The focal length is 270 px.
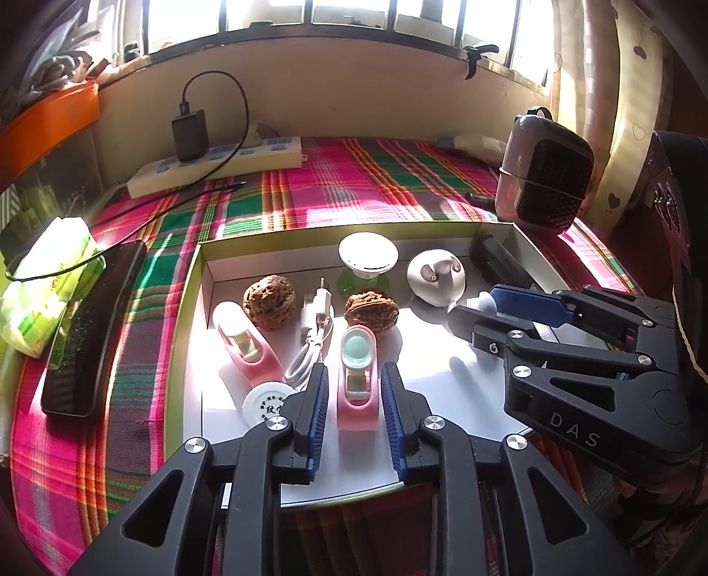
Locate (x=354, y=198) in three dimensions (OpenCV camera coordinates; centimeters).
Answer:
(0.1, -10.4, 26.3)

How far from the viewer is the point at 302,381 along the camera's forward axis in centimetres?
12.7

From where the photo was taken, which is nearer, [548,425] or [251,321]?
[548,425]

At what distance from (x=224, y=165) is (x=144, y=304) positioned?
21.3 centimetres

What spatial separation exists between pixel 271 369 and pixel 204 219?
7.41 inches

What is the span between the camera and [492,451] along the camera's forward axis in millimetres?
66

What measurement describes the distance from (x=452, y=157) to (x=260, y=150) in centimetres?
31.7

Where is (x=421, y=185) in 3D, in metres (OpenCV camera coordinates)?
(0.083, -0.141, 0.307)

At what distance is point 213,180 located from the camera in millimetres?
291

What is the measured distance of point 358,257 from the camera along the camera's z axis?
0.152m

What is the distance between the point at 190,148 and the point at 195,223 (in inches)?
5.89

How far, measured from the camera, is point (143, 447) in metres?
0.097

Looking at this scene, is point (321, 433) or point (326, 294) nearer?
point (321, 433)

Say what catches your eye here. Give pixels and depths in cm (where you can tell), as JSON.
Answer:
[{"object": "phone", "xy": [93, 328]}, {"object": "power strip", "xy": [253, 158], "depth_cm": 28.9}, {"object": "white cable", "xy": [314, 328]}, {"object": "shallow white box", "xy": [188, 310], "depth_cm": 12.4}]

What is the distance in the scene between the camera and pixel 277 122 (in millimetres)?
374

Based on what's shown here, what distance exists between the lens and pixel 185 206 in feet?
0.810

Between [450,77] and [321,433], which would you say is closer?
[321,433]

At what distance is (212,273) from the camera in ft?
0.537
